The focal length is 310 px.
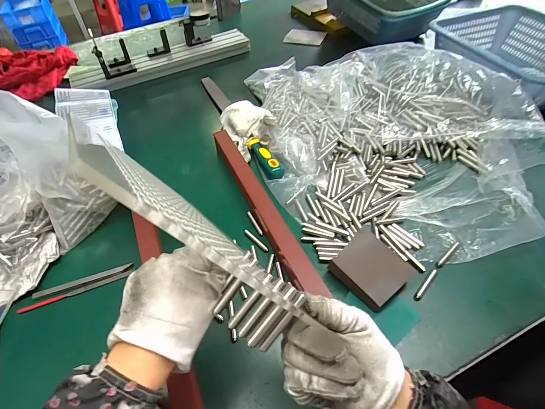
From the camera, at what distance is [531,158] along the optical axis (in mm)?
540

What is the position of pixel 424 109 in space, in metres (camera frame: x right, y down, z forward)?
(0.278, -0.176, 0.603)

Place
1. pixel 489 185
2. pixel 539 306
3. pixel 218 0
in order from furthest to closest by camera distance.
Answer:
pixel 218 0, pixel 489 185, pixel 539 306

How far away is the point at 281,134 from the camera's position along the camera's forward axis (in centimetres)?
56.3

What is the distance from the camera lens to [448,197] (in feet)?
1.652

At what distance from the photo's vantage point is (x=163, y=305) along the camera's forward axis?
0.222 metres

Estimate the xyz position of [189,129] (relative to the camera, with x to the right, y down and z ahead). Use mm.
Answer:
(-190, -171, 684)

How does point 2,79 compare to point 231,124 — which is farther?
point 2,79

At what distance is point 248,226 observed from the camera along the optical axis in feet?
1.544

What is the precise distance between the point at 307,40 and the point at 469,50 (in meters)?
0.451

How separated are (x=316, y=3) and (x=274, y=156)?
77.2 cm

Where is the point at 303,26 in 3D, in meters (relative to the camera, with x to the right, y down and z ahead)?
(0.096, -0.591, 1.039)

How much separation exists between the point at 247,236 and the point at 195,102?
47.0 centimetres

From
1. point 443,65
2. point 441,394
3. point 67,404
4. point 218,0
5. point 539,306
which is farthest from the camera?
point 218,0

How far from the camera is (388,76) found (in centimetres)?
64.3

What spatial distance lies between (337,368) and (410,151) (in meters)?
0.449

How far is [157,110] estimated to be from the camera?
2.485 feet

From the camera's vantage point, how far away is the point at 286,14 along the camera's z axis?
108.0 cm

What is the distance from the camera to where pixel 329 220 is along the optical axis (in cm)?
47.0

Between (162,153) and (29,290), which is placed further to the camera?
(162,153)

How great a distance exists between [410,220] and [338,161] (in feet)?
0.469

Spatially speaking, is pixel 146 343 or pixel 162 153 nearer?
pixel 146 343

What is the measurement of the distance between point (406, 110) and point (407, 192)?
0.635ft
